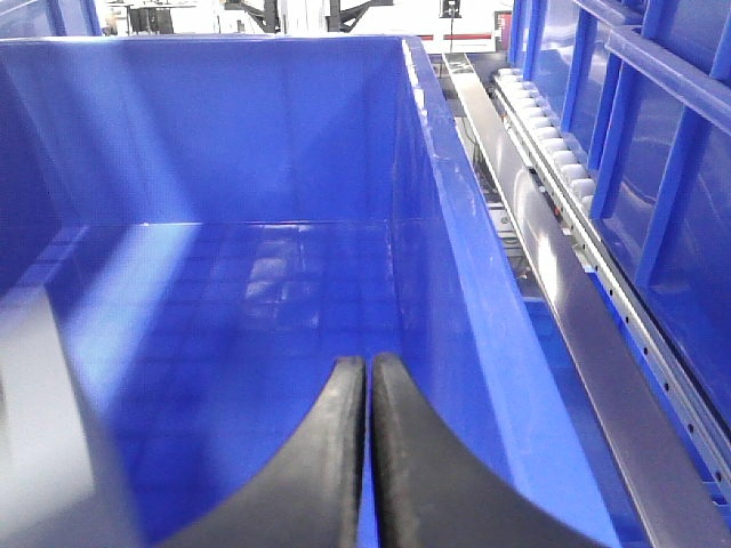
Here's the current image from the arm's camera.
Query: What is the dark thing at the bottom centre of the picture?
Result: It looks like a pair of dark gripper fingers with their tips close together.
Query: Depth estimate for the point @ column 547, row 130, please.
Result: Roughly 27.9 inches.
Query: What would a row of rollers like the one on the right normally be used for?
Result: Rollers like these normally let boxes or bins slide along easily.
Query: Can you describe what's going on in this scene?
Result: A gripper is held over a blue plastic bin that looks empty. To the right, a long metal rail and a row of pale rollers run away from the camera beside more blue plastic walls. The background is bright, with some equipment partly in view.
